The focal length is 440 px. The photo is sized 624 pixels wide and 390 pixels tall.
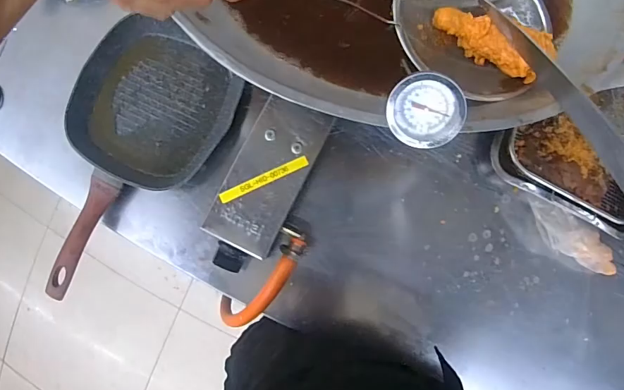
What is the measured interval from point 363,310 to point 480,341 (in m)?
0.181

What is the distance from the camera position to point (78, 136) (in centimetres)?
56.5

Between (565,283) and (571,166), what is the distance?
188 millimetres

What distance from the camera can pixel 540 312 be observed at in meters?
0.578

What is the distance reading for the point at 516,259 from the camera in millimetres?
583

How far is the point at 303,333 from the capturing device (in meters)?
0.543

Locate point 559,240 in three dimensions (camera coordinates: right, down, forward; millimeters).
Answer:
(355, 65, 550)

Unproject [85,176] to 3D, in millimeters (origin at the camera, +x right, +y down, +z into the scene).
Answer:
(-321, -27, 553)

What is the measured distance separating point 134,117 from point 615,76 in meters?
0.594

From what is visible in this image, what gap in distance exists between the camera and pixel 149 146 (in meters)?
0.583

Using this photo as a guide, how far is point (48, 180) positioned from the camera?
0.563 m

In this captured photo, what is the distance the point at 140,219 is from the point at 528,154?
0.556 m

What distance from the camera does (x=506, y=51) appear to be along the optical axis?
1.067 feet

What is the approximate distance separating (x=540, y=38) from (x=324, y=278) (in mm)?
411

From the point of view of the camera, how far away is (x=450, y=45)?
37.0 cm

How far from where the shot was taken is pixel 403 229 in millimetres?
582

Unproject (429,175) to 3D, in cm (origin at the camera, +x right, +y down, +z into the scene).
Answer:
(16.3, -2.8, 58.7)
